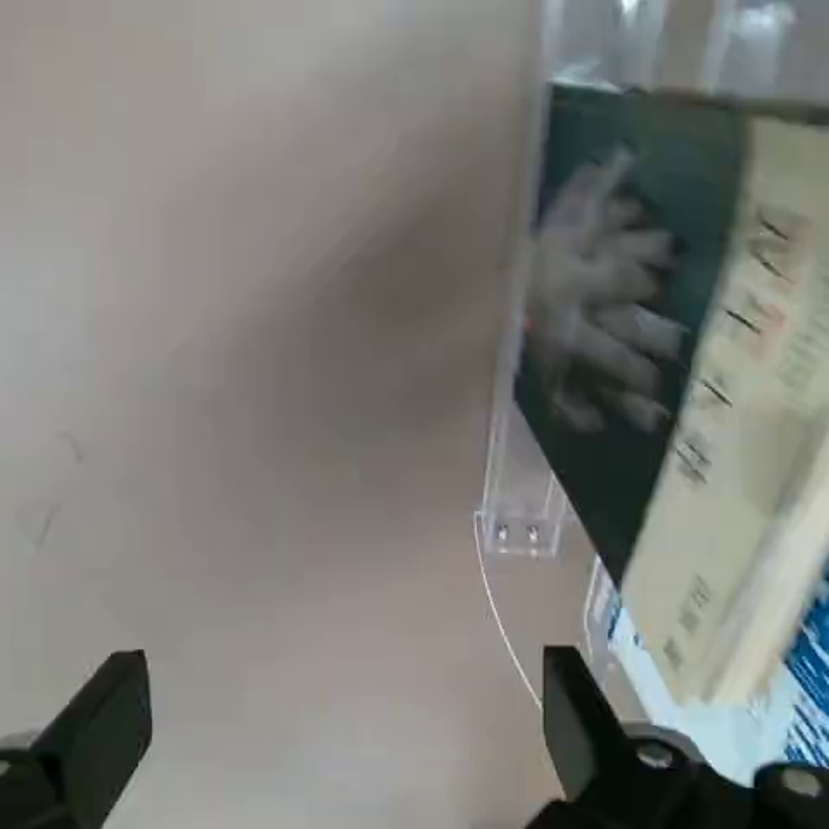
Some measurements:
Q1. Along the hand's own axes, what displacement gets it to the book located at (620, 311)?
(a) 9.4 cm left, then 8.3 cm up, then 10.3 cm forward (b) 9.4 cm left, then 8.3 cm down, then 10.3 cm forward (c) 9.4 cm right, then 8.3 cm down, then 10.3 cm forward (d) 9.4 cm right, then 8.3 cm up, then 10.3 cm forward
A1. (d)

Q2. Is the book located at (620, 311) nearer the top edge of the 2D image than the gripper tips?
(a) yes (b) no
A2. (a)

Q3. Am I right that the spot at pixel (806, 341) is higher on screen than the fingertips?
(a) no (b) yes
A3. (b)

